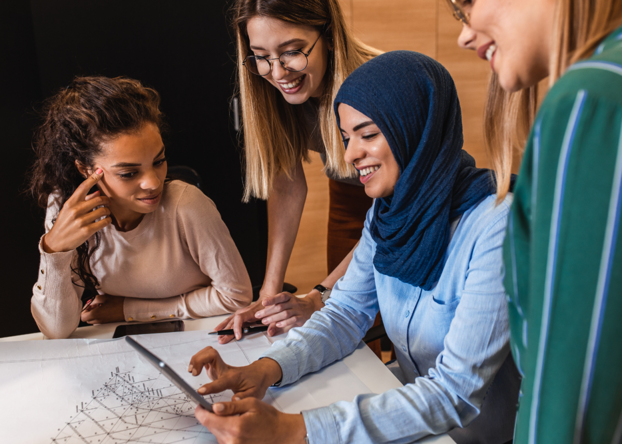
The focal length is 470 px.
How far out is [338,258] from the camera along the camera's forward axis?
6.25 feet

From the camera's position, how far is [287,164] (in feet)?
5.16

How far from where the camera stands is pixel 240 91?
149cm

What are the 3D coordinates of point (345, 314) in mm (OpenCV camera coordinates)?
(79, 212, 1070)

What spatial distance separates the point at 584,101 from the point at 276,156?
4.02 feet

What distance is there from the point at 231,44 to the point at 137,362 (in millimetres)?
1990

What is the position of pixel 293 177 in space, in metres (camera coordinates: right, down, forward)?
(-0.06, -0.15, 1.62)

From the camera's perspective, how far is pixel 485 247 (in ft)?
2.73

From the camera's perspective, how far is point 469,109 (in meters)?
3.22

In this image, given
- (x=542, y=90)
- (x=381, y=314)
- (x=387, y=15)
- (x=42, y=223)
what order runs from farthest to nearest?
1. (x=387, y=15)
2. (x=42, y=223)
3. (x=381, y=314)
4. (x=542, y=90)

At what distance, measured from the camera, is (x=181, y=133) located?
8.22 ft

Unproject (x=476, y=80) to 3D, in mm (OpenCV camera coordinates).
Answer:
(1129, -965, 3180)

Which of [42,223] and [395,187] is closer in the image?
[395,187]

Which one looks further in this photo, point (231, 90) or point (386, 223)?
point (231, 90)

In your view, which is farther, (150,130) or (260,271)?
(260,271)

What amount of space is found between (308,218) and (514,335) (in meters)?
2.50

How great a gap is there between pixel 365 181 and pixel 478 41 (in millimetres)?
491

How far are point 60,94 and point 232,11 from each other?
1.24 m

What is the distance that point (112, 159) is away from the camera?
1229 millimetres

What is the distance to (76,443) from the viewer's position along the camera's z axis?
0.71 meters

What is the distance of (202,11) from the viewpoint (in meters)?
2.42

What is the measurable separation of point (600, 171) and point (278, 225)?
51.2 inches

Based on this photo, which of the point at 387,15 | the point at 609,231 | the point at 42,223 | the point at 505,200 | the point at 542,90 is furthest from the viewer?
the point at 387,15
